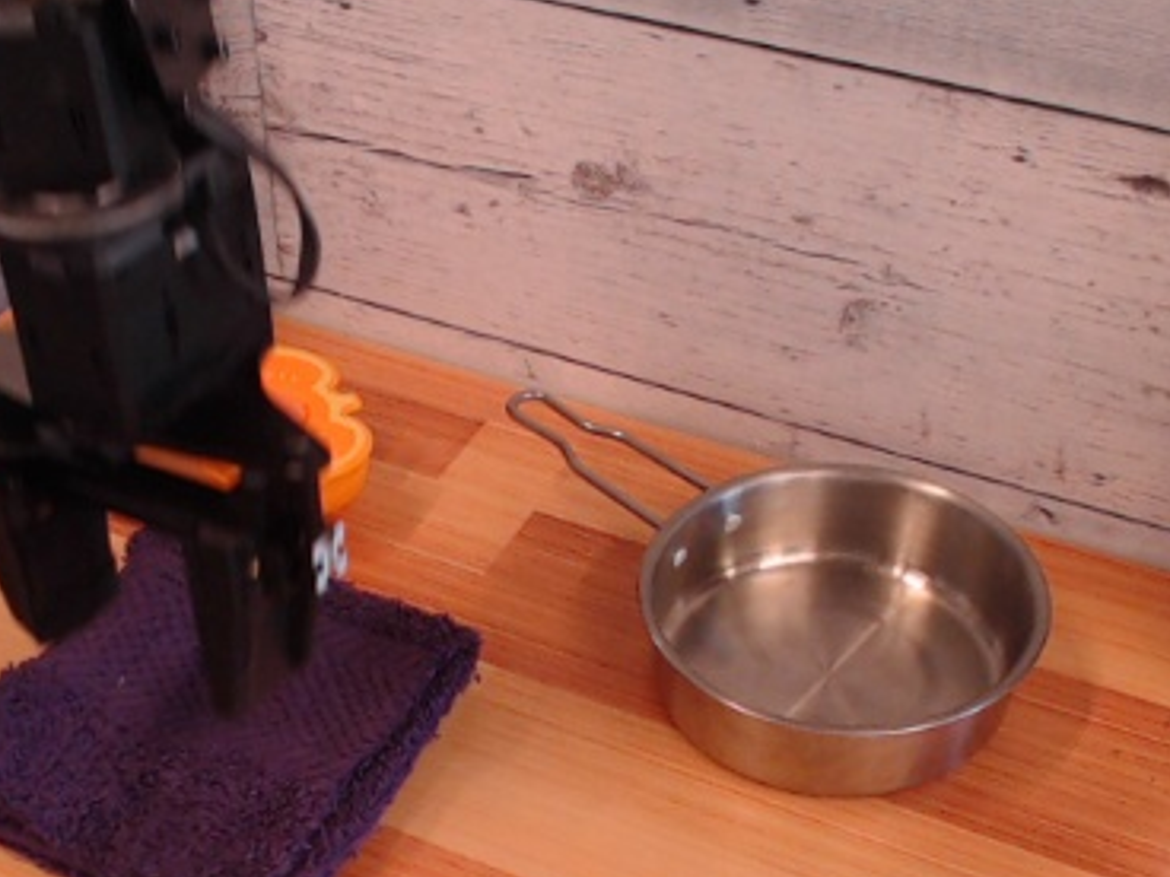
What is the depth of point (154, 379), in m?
0.38
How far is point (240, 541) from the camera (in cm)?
37.4
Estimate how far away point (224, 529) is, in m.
0.38
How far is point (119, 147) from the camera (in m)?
0.34
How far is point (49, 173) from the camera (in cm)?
34.8
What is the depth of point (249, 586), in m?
0.38
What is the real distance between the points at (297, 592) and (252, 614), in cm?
2.5
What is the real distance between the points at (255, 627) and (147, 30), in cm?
11.5
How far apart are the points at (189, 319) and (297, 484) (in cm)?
4.1
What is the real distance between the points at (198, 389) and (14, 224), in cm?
5.4
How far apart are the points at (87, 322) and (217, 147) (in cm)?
4.4
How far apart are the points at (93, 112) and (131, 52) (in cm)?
1.4
